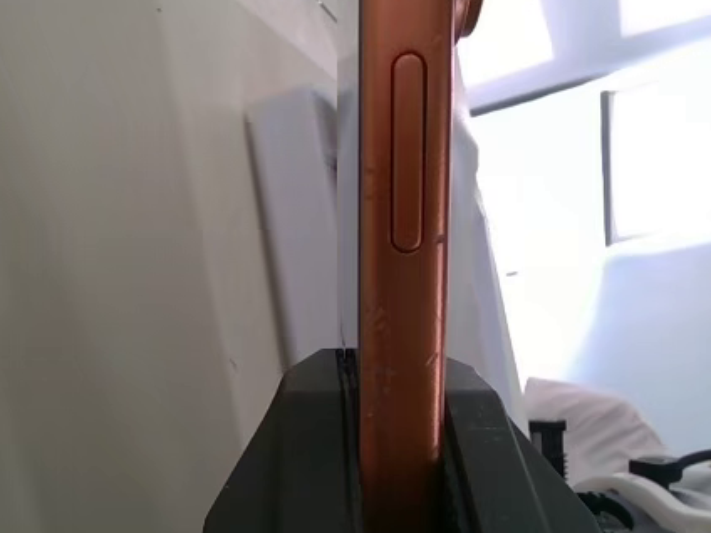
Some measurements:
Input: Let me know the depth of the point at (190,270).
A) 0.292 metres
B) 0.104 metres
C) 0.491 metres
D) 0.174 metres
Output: D)
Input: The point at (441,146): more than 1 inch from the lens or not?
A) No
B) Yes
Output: B)
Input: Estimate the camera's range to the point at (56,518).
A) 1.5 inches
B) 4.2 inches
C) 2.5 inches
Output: B)
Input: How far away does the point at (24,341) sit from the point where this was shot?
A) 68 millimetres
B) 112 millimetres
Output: B)
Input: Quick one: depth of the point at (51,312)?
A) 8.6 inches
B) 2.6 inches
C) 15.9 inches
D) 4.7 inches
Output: D)
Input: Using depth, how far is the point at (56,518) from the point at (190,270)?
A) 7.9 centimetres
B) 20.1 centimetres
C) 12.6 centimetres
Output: A)
